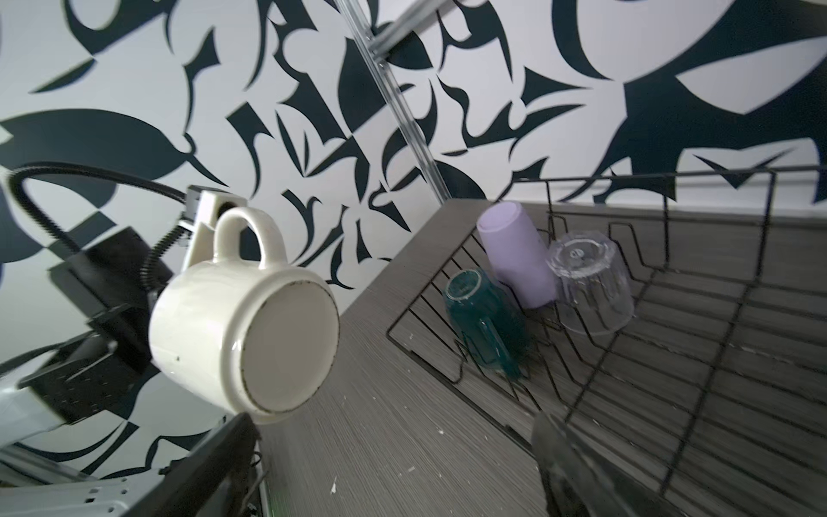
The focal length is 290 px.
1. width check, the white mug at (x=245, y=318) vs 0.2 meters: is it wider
No.
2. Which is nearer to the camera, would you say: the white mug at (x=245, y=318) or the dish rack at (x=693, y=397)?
The white mug.
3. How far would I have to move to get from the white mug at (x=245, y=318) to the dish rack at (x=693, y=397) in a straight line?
397 millimeters.
